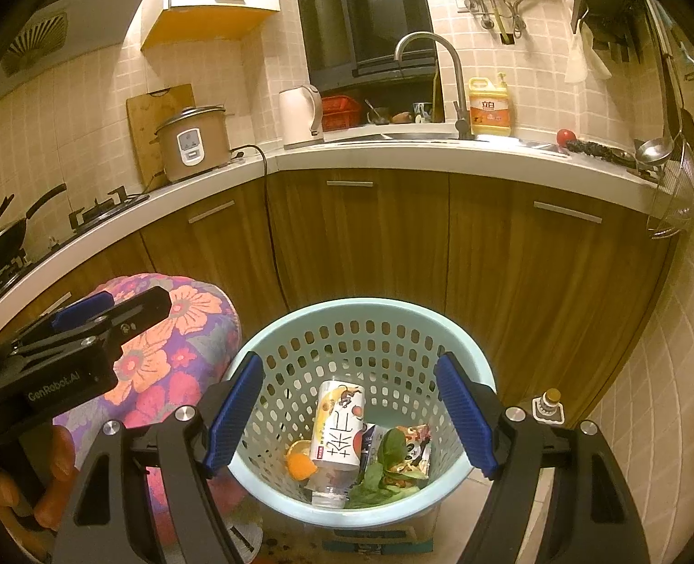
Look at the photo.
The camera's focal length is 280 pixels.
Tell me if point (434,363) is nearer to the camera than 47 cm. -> yes
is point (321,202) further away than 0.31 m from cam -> yes
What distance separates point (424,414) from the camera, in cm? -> 36.6
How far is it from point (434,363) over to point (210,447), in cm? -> 30.4
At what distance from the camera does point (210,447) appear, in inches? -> 2.6
